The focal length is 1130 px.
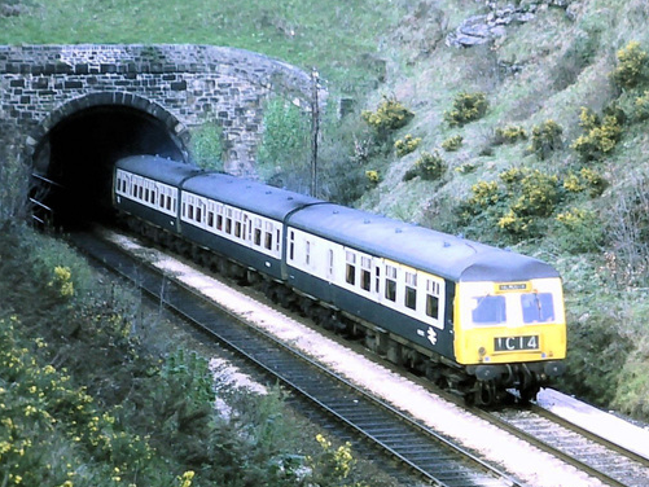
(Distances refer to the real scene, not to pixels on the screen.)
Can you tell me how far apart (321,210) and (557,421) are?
8.60 metres

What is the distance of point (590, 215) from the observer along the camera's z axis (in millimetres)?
24851

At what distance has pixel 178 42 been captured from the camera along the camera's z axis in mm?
42028

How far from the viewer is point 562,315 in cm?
1881

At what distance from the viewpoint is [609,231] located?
24.2m

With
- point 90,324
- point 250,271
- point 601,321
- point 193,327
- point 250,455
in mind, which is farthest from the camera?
point 250,271

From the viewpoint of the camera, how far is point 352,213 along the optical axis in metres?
24.1

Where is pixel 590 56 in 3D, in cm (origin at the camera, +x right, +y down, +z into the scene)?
(795, -561, 3382)

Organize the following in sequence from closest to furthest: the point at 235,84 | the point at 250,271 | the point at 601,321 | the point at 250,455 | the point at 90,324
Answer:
1. the point at 250,455
2. the point at 90,324
3. the point at 601,321
4. the point at 250,271
5. the point at 235,84

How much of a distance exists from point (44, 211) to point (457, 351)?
26.8 meters

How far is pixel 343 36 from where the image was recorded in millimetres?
47161

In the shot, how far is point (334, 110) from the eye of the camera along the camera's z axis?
41195 millimetres

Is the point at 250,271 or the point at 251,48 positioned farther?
the point at 251,48

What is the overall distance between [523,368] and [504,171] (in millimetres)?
11494

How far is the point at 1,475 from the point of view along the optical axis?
8.66 metres

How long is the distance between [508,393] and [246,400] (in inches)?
196

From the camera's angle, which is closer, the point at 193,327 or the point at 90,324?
the point at 90,324

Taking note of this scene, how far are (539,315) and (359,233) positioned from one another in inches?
191

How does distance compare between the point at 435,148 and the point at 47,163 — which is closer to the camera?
the point at 435,148

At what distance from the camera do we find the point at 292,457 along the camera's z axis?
14723 millimetres

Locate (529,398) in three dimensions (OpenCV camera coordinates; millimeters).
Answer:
(3473, 2627, 19118)

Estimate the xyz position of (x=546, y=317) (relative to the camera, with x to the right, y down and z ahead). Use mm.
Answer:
(3667, 1233, 18659)

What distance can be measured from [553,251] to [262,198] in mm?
7452
